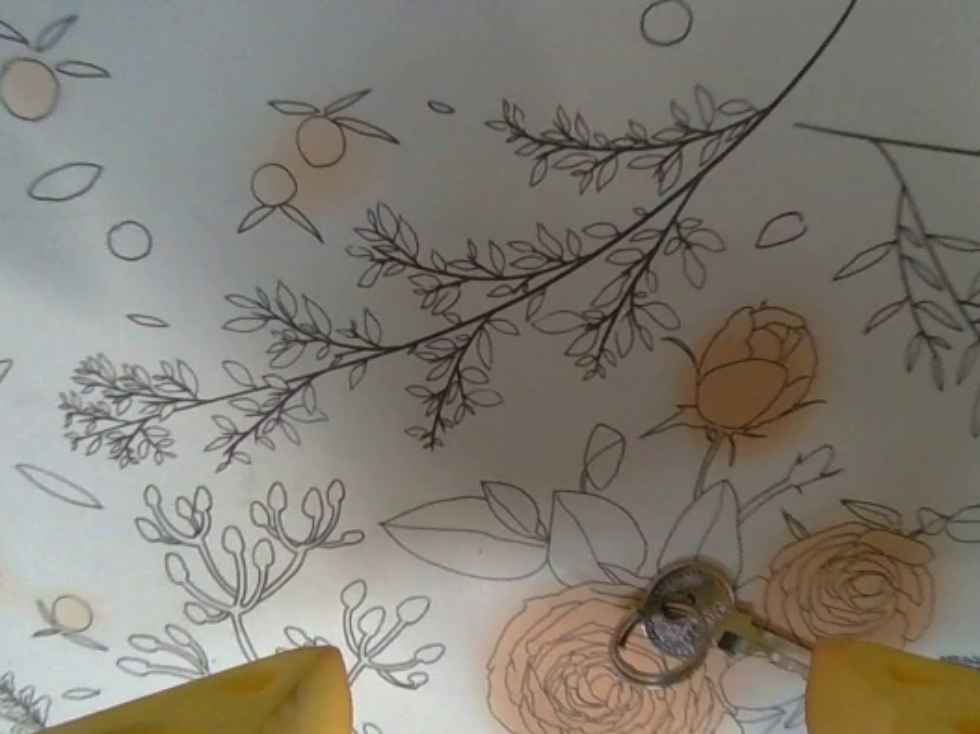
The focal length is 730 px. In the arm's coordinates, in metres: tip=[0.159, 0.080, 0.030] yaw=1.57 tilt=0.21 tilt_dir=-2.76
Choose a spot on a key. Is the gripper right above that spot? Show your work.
Key: pixel (687, 625)
Where the gripper would land: (588, 596)
Offset right in the image ≈ 0.016 m
Offset up in the image ≈ -0.005 m
Image right, in the arm's axes = (cos(yaw), sin(yaw)) = (cos(1.57), sin(1.57)) = (0.001, 1.000)
Image up, in the arm's axes = (-sin(yaw), cos(yaw)) = (-1.000, 0.001)
Move = offset right * image right + offset up * image up = 0.016 * (0.001, 1.000) + (-0.005) * (-1.000, 0.001) = (0.005, 0.016) m
New position = tip + move = (0.159, 0.080) + (0.005, 0.016) = (0.164, 0.096) m
Length of the move = sqrt(0.005^2 + 0.016^2) = 0.017 m
Lined up (within 0.02 m)? 0.017 < 0.02, so yes
